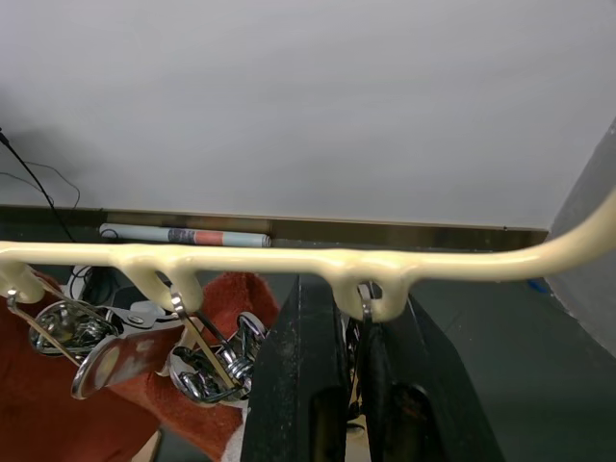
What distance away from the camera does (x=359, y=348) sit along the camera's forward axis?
0.07 metres

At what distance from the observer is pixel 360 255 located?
0.222 ft

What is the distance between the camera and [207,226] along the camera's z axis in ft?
3.55

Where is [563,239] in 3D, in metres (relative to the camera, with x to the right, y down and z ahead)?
(0.045, 0.001, 0.064)

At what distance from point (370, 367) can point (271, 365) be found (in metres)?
0.02

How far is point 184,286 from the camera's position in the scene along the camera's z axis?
7.2 cm

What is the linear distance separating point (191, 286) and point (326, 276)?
0.03m

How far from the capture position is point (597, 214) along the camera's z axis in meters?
0.06

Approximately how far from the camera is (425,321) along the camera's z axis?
72 mm

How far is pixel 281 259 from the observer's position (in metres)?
0.07

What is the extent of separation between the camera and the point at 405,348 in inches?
2.59

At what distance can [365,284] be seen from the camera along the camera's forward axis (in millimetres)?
69

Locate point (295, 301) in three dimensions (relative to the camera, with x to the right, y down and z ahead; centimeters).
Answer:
(-0.2, 1.4, 7.7)

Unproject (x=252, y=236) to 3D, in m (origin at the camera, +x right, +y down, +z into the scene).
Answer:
(-0.143, 0.013, 1.010)
